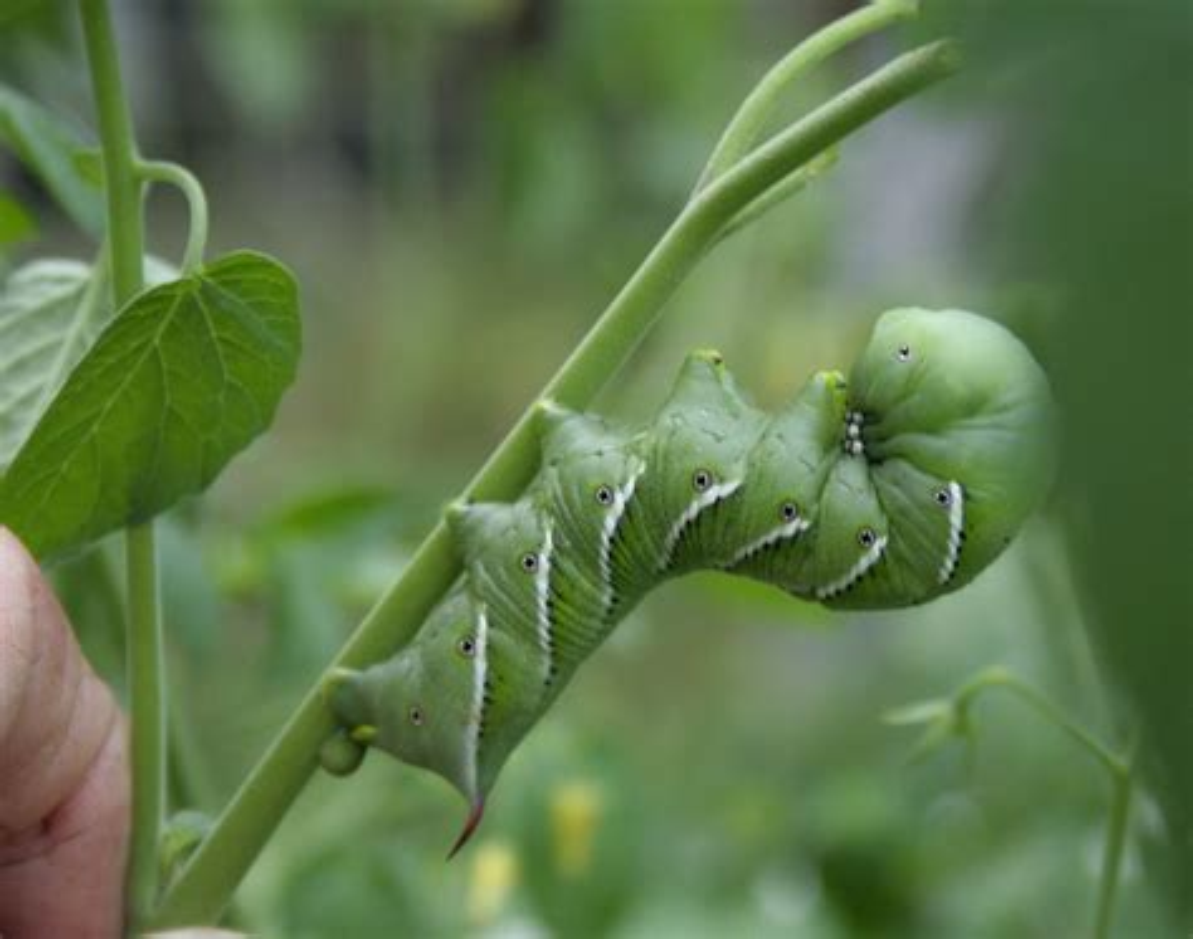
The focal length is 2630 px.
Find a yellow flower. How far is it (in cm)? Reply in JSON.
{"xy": [575, 826], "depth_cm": 36.7}
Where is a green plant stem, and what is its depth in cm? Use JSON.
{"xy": [522, 464], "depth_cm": 23.6}
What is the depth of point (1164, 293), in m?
0.12
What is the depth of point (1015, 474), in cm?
22.9
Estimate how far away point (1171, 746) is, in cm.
11.9
